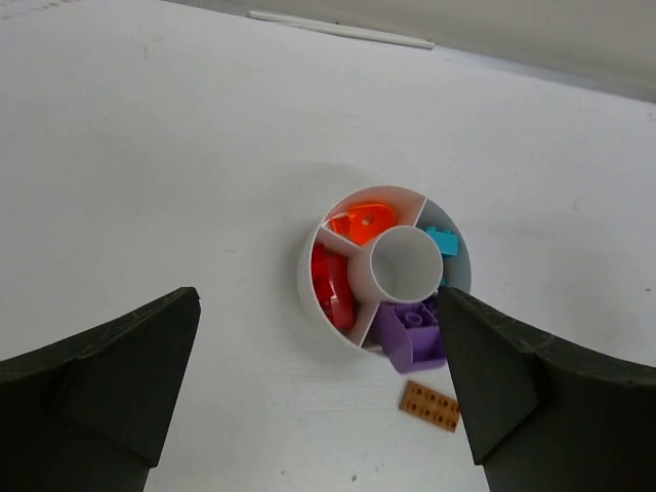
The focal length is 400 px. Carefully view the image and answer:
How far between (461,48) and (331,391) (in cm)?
47.9

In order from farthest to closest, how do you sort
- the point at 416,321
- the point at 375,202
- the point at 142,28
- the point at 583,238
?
the point at 583,238 > the point at 142,28 > the point at 375,202 > the point at 416,321

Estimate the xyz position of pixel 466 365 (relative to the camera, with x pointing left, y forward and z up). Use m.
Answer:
(-0.041, 0.119, -0.034)

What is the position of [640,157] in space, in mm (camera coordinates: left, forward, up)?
(-443, 568, 135)

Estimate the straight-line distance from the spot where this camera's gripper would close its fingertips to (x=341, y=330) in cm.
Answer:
20.6

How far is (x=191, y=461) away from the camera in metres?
0.357

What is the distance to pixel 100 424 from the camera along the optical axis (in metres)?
0.089

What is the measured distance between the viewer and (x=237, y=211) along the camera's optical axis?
1.345 ft

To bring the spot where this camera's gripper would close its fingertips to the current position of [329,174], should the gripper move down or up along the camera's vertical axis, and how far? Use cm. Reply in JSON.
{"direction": "up", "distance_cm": 10.1}

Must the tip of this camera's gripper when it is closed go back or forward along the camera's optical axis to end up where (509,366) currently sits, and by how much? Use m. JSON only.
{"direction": "back", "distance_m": 0.059}

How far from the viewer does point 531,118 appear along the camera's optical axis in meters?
0.530

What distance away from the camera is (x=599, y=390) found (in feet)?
0.198

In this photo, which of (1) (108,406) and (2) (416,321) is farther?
(2) (416,321)

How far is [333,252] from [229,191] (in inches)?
5.28

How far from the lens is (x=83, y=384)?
0.082 m

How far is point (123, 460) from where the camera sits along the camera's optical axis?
0.322 feet

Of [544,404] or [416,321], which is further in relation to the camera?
[416,321]

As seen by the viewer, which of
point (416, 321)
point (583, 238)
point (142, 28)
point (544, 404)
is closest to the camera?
point (544, 404)

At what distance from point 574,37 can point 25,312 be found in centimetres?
69.7

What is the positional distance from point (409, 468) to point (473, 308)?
35.5 cm

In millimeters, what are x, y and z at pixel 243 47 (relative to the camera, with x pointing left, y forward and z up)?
(98, 446, 229)

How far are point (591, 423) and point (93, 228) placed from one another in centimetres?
41.1

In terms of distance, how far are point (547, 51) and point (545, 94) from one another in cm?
6.1

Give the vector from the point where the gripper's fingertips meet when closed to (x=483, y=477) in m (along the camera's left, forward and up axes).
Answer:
(-0.047, -0.042, -0.045)

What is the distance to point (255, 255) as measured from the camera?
0.406 meters

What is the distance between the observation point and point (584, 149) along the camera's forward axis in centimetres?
54.3
